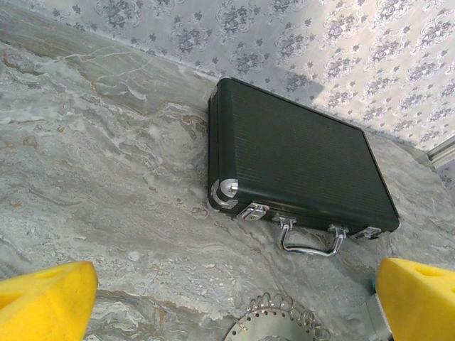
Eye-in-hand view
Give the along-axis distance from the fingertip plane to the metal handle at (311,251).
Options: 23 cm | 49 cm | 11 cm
23 cm

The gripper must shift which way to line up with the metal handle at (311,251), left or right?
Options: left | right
right

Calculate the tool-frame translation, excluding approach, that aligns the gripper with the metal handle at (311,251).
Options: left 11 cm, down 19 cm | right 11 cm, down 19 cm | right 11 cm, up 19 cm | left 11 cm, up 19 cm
right 11 cm, down 19 cm

